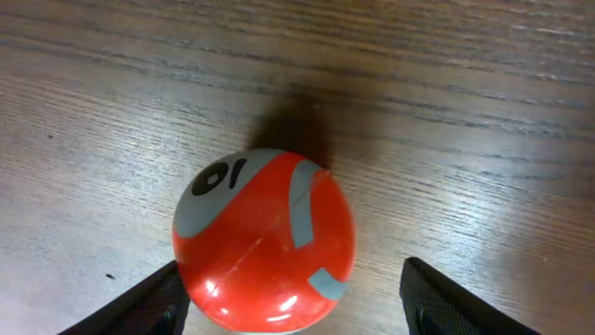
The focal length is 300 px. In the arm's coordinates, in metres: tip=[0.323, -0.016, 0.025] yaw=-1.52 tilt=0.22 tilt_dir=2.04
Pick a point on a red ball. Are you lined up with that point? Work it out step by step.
Red ball: pixel (265, 234)
Spot straight below the gripper: (294, 274)
Offset right in the image ≈ -0.007 m
Offset up in the image ≈ 0.020 m
Image right, in the arm's axes = (cos(yaw), sin(yaw)) = (cos(-1.52), sin(-1.52)) = (0.051, -0.999)
Image up, in the arm's axes = (-sin(yaw), cos(yaw)) = (0.999, 0.051)
Move = offset right * image right + offset up * image up = -0.007 * (0.051, -0.999) + 0.020 * (0.999, 0.051) = (0.020, 0.008) m
Target = tip + move = (0.323, -0.016) + (0.020, 0.008) = (0.343, -0.008) m
Distance to move = sqrt(0.020^2 + 0.008^2) = 0.022 m
Lined up (within 0.02 m)? 0.022 >= 0.02, so no
